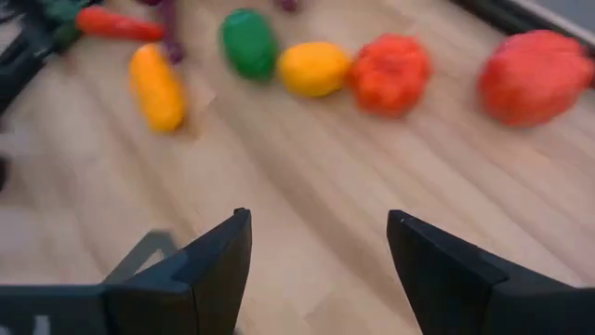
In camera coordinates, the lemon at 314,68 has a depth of 30 centimetres.
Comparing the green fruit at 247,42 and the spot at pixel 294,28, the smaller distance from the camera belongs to the green fruit at 247,42.
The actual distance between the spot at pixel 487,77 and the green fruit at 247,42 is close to 23 centimetres.
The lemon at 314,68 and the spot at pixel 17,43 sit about 55 centimetres from each other.
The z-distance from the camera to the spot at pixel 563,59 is 23 centimetres.
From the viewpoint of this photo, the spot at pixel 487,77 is 26 centimetres away.
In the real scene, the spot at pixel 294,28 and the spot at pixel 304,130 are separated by 14 centimetres, point to point.
